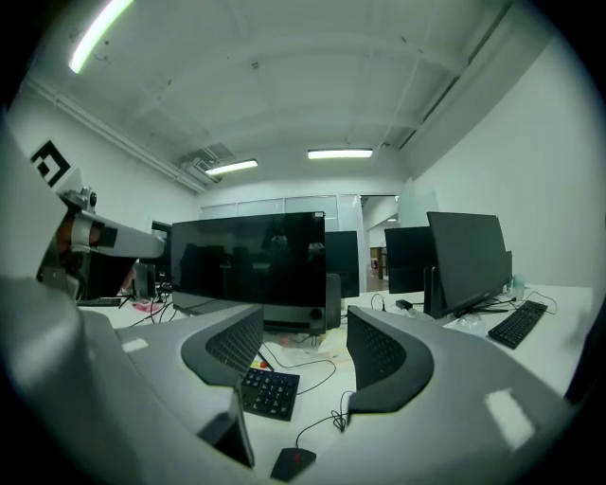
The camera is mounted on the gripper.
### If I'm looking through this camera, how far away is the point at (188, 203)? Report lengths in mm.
Approximately 3056 millimetres.

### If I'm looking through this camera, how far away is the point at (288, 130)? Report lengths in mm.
Approximately 2508 millimetres.

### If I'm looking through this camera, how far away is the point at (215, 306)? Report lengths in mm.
Approximately 415 millimetres.

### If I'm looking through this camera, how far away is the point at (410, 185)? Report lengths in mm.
Approximately 2087 millimetres.

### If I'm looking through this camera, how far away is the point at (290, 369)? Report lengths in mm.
Approximately 317 millimetres.

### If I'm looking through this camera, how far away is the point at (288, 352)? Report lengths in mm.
Approximately 397 millimetres.

